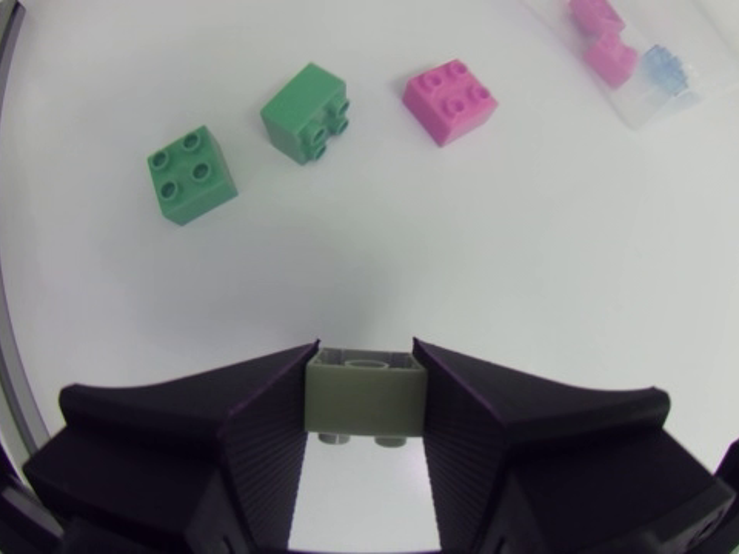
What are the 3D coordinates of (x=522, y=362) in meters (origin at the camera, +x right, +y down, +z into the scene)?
(0.071, 0.041, 0.150)

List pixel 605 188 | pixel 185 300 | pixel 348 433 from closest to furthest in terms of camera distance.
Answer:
pixel 348 433, pixel 185 300, pixel 605 188

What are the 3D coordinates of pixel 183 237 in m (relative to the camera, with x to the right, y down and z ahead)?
(-0.085, -0.017, 0.144)

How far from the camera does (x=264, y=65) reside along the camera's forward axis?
0.506 ft

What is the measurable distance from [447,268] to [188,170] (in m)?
0.119

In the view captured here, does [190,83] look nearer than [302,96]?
No

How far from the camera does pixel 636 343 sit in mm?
156

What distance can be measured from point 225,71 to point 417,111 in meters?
0.105

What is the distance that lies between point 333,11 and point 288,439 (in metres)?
0.211

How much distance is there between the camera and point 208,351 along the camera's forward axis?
140 mm

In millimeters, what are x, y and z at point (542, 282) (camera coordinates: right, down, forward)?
(83, 3, 154)

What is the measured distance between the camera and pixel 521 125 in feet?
0.530

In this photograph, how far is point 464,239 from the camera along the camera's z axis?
0.153 m

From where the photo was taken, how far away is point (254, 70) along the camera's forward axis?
0.154 meters

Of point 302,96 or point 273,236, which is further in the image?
point 273,236

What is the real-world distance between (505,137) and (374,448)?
0.163 metres

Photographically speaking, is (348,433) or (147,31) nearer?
(348,433)

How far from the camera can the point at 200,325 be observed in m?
0.141

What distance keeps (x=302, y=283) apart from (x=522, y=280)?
10.0 centimetres

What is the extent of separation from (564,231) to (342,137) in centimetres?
11.9

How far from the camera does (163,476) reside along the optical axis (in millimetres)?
34

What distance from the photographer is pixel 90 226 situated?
140mm

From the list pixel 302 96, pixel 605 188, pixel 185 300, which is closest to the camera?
pixel 302 96
